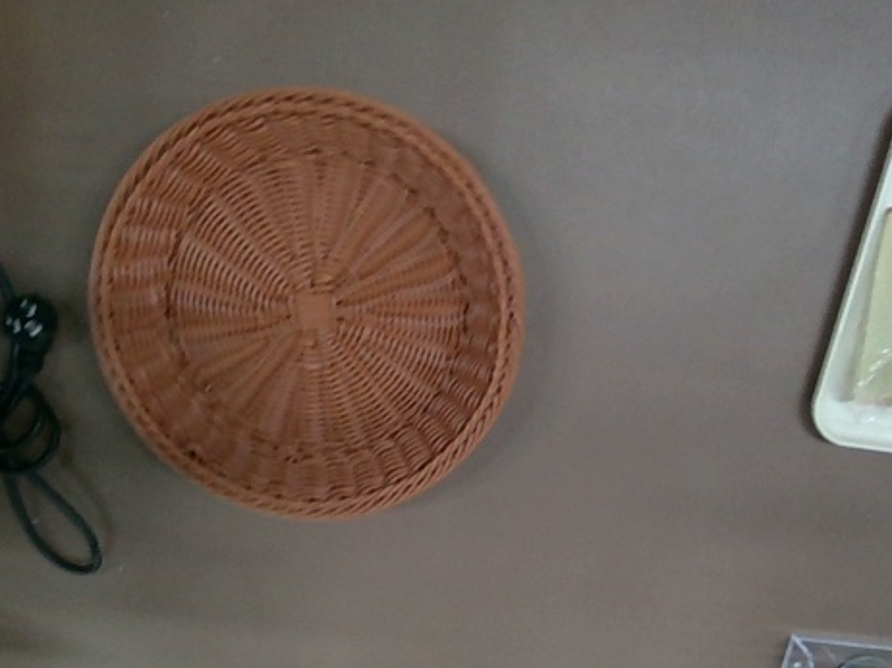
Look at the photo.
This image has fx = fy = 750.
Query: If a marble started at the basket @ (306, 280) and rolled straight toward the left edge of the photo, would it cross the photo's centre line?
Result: no
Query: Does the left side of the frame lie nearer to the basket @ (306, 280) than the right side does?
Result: yes
